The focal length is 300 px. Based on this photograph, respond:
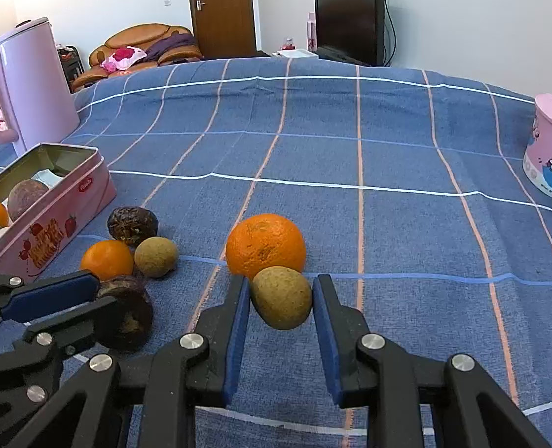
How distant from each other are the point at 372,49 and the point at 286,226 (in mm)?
1570

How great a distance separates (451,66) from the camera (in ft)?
3.392

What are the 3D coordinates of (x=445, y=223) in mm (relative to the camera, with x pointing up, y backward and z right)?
(-1, -202, 126)

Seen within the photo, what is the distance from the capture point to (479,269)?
0.165m

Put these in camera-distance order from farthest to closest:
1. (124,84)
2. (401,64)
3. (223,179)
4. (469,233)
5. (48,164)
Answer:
1. (401,64)
2. (124,84)
3. (48,164)
4. (223,179)
5. (469,233)

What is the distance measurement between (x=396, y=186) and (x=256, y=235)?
143 mm

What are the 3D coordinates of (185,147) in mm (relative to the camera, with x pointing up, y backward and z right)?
(84, -317, -100)

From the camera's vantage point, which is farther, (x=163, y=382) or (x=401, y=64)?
(x=401, y=64)

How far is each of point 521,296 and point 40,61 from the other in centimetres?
62.2

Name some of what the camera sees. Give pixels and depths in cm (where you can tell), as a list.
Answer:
- large orange (266, 244): 15.9 cm
- open pink tin (78, 206): 21.9 cm
- blue checked tablecloth (398, 142): 30.2 cm
- pink kettle (23, 85)
- tan-green round fruit (281, 297): 11.5 cm

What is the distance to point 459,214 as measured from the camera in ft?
0.677

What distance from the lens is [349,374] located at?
72 millimetres

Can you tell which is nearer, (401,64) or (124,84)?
(124,84)

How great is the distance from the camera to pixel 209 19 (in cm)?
342.1

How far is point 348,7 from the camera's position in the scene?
4.492ft

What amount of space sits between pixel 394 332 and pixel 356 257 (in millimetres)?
57

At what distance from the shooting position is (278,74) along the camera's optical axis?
35.1 cm

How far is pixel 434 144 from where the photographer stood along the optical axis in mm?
296
